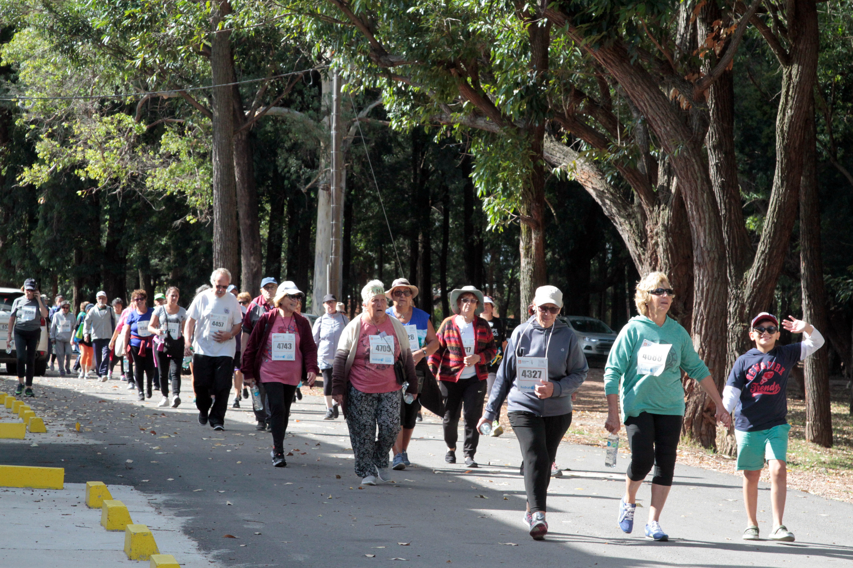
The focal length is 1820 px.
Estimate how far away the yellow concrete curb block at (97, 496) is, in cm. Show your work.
Opposite edges: (85, 498), (113, 498)
Real size: about 19.9 cm
Size in pixels = 113 - 85 = 28 px
Depth = focal length * real size / size in pixels = 1820 * 19.9 / 28 = 1293.5 cm
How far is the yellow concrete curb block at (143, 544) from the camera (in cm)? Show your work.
Opposite edges: (141, 524), (141, 560)
Real size: about 20.4 cm
Size in pixels = 560 - 524 = 36 px
Depth = focal length * real size / size in pixels = 1820 * 20.4 / 36 = 1031.3 cm
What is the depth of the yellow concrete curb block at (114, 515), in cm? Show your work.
Opposite edges: (100, 522), (133, 522)
Real size: about 20.8 cm
Size in pixels = 133 - 100 = 33 px
Depth = focal length * real size / size in pixels = 1820 * 20.8 / 33 = 1147.2 cm
